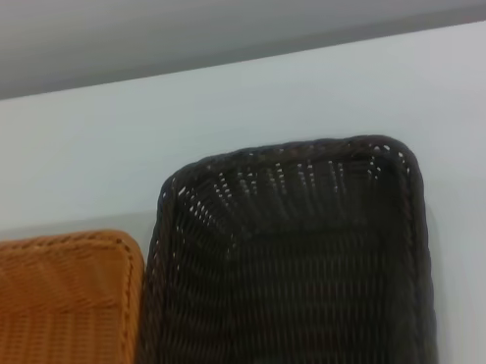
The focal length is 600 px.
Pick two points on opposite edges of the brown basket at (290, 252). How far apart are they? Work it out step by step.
Actual size ≈ 20.4 cm
Opposite edges: (143, 303), (432, 303)
Size in pixels = 432 - 143 = 289 px
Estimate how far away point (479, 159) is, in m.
0.51
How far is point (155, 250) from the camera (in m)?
0.48
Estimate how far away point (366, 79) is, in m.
0.58
